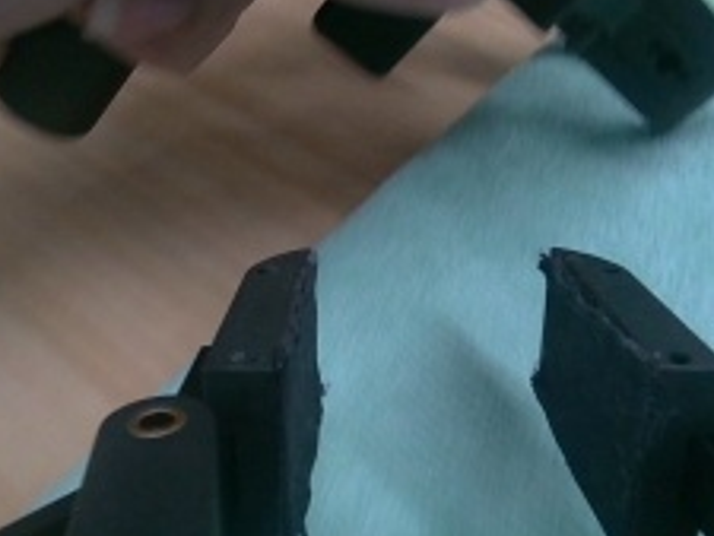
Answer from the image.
Estimate how far pixel x=150, y=109 lies from pixel x=322, y=347 in the physical scene. Answer in a sentence.
Answer: Measured point to point, pixel x=322, y=347 and pixel x=150, y=109 are 9.2 cm apart.
closer to camera: pixel x=382, y=106 or pixel x=322, y=347? Answer in a sentence.
Answer: From the camera's viewpoint, the closer of pixel x=382, y=106 and pixel x=322, y=347 is pixel x=322, y=347.
Report the depth value at pixel x=452, y=255. Answer in a sentence.
Answer: The picture puts pixel x=452, y=255 at a depth of 14.9 cm.
